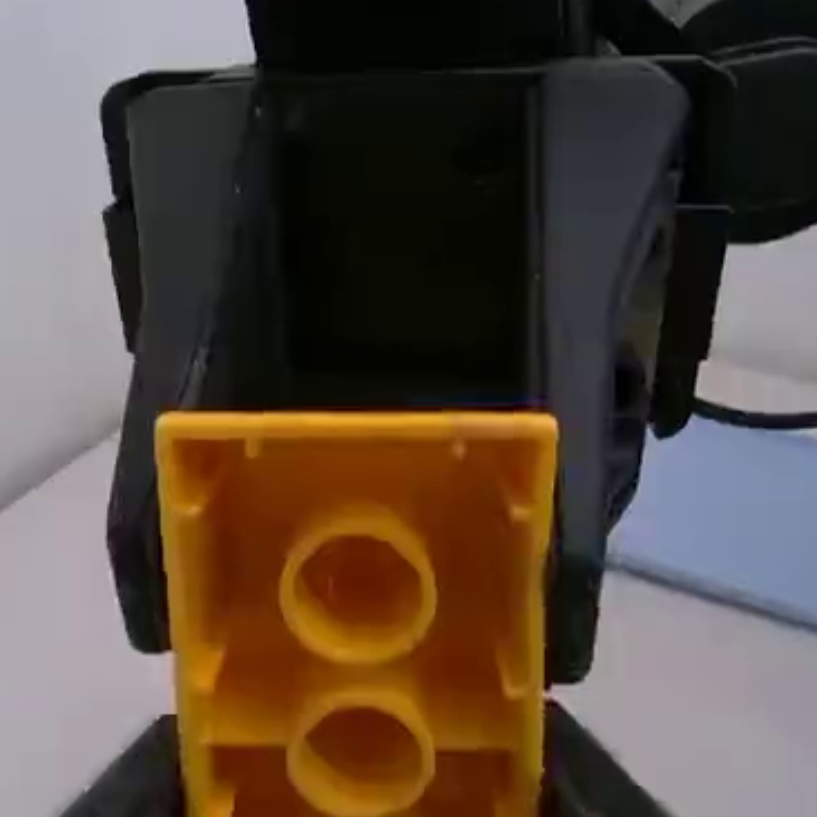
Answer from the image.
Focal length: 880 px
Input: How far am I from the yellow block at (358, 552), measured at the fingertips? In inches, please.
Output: 1.1 in
